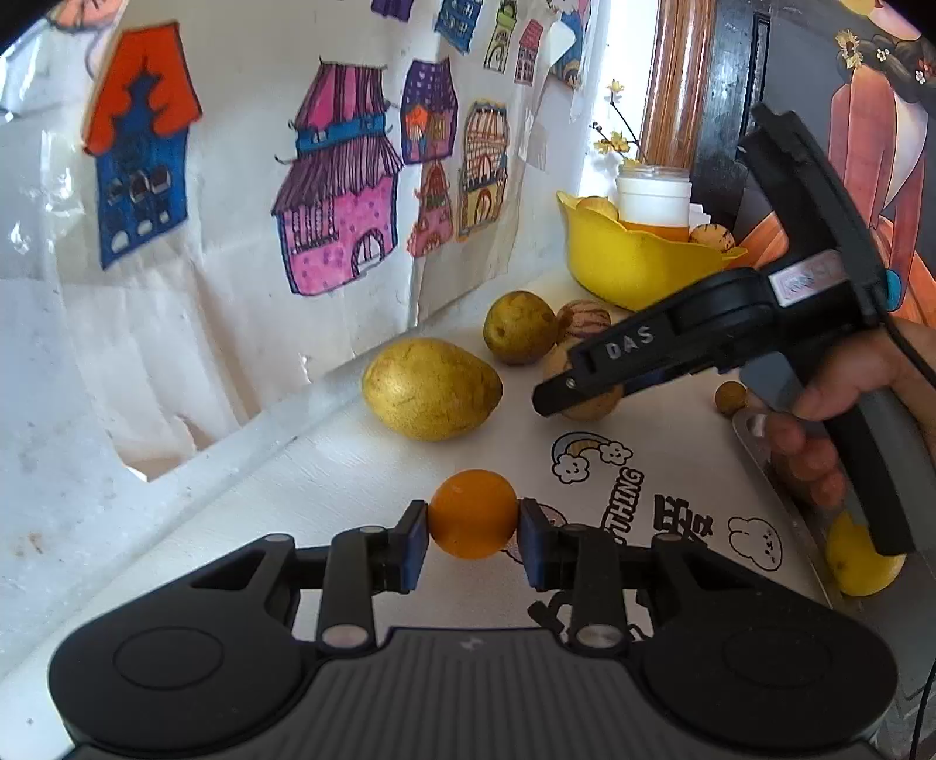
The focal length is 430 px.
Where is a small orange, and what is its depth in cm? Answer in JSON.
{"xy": [472, 510], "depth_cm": 13.3}
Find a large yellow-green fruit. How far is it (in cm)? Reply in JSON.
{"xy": [427, 389], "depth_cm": 20.4}
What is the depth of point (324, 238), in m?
0.18
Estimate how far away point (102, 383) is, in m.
0.10
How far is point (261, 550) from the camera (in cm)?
8.5
